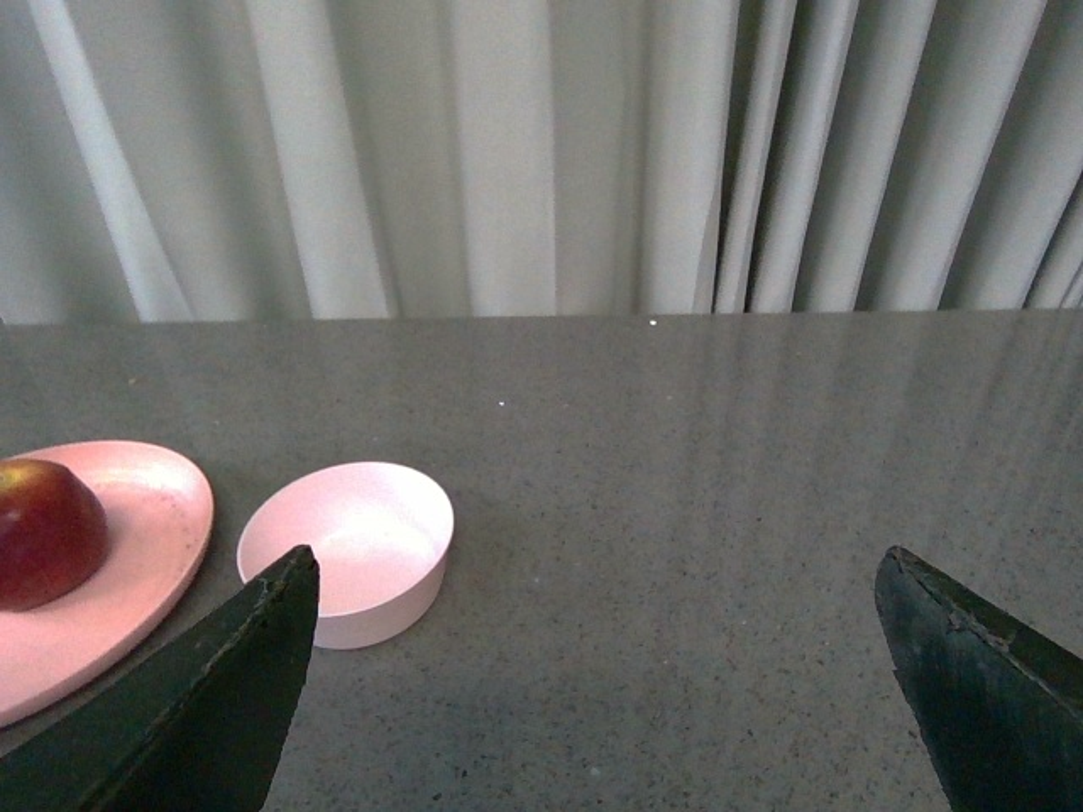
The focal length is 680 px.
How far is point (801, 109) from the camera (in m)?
0.59
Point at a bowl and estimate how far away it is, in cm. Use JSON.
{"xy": [374, 520], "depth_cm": 44.9}
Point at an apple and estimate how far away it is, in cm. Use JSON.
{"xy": [54, 533], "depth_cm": 38.0}
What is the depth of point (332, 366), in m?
0.65
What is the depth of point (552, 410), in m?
0.58
